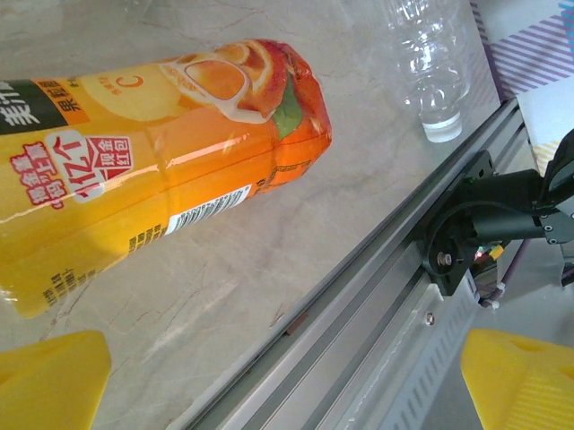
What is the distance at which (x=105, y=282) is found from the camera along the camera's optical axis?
137mm

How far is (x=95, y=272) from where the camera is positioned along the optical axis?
3.87 inches

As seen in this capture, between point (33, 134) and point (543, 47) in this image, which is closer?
point (33, 134)

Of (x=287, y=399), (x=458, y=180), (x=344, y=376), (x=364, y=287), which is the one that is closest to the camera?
(x=287, y=399)

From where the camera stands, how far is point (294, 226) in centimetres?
20.6

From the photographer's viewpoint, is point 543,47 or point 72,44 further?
point 543,47

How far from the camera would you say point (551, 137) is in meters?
0.546

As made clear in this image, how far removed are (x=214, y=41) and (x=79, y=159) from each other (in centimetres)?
13.2

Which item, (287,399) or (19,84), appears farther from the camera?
(287,399)

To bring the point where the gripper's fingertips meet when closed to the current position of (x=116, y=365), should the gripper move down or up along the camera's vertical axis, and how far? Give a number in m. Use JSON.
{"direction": "down", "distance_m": 0.023}

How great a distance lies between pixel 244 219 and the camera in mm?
184

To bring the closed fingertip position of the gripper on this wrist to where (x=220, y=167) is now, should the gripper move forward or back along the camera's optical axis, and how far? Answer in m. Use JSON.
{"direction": "forward", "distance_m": 0.019}

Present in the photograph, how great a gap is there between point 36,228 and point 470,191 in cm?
34.5

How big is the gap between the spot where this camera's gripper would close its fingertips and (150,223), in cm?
5.2

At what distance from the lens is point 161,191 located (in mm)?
99

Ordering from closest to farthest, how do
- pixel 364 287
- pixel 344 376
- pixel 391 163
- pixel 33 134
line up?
1. pixel 33 134
2. pixel 344 376
3. pixel 364 287
4. pixel 391 163

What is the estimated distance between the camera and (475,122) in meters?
0.421

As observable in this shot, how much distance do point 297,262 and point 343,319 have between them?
54mm

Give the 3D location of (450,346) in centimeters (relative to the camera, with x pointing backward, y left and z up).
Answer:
(-30.6, -14.8, -11.4)

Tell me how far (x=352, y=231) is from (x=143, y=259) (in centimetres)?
14.2

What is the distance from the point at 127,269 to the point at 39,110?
7.8 cm

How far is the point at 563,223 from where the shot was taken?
0.271 m

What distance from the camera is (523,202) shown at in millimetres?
290

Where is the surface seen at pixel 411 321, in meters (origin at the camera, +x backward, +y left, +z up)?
(-0.271, -0.100, -0.081)

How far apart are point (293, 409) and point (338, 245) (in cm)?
9.9

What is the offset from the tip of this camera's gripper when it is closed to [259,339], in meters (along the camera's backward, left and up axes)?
(-0.087, 0.012, -0.028)

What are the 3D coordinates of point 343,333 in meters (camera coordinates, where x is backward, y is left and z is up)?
(-0.223, -0.039, -0.075)
